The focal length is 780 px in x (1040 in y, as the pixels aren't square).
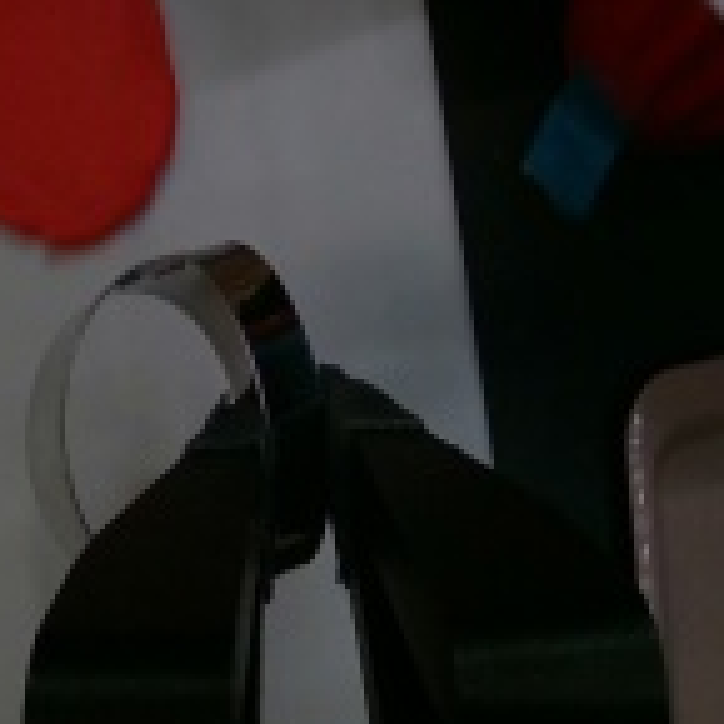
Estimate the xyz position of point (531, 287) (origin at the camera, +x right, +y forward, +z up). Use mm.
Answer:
(56, 272, 19)

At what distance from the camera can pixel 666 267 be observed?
10.86 inches

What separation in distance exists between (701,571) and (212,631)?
0.235 metres

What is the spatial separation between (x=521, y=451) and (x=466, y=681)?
0.201m

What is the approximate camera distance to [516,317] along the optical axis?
0.272 meters

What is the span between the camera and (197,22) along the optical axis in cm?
26.5

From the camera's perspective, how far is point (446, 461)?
10.6 cm

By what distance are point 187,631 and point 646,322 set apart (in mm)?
231

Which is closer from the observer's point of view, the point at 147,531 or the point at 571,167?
the point at 147,531

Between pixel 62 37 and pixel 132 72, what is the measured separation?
0.088ft

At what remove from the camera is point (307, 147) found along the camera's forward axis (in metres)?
0.268

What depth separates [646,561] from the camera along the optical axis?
0.266 metres

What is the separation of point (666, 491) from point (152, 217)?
18.5 cm

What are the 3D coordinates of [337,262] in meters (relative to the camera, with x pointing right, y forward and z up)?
(-0.009, 0.267, 0.026)

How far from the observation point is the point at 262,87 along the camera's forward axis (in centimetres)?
26.7

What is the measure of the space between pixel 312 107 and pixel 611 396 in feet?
0.407

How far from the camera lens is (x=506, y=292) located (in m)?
0.272

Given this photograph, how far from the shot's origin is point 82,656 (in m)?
0.070

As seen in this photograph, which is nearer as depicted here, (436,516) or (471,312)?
(436,516)

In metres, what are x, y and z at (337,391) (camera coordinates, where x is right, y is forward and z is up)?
(-0.004, 0.130, -0.004)
